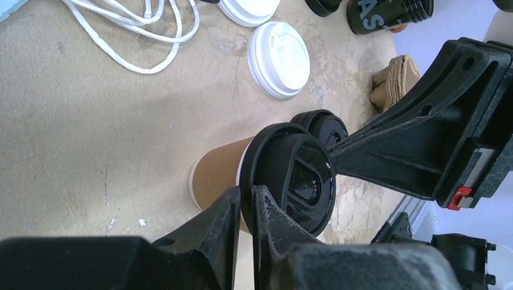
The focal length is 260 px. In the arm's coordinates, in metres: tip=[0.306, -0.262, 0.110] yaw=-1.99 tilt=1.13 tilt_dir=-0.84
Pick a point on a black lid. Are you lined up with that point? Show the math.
Black lid: pixel (285, 162)
Where the gripper would land if lowered vertically: (173, 188)
Offset right in the image ≈ 0.017 m
Offset up in the image ≈ 0.016 m
Image right, in the arm's axes = (cos(yaw), sin(yaw)) = (cos(-1.99), sin(-1.99)) = (-0.407, -0.913)
Image up, in the arm's axes = (-sin(yaw), cos(yaw)) = (0.913, -0.407)
Move = offset right × image right + offset up × image up = 0.017 × (-0.407, -0.913) + 0.016 × (0.913, -0.407) = (0.008, -0.022) m
Goal = tip + move = (0.306, -0.262) + (0.008, -0.022) = (0.314, -0.284) m
Length of the move = √(0.008² + (-0.022)²) = 0.023 m
Lined up (within 0.02 m)? 0.023 ≥ 0.02, so no
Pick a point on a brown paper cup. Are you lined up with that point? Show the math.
Brown paper cup: pixel (216, 169)
Where the gripper would land if lowered vertically: (173, 188)
Offset right in the image ≈ 0.009 m
Offset up in the image ≈ 0.015 m
Image right, in the arm's axes = (cos(yaw), sin(yaw)) = (cos(-1.99), sin(-1.99)) = (-0.407, -0.913)
Image up, in the arm's axes = (-sin(yaw), cos(yaw)) = (0.913, -0.407)
Move = offset right × image right + offset up × image up = 0.009 × (-0.407, -0.913) + 0.015 × (0.913, -0.407) = (0.010, -0.014) m
Goal = tip + move = (0.306, -0.262) + (0.010, -0.014) = (0.316, -0.276) m
Length of the move = √(0.010² + (-0.014)²) = 0.017 m
Lined up (within 0.02 m)? 0.017 < 0.02, so yes
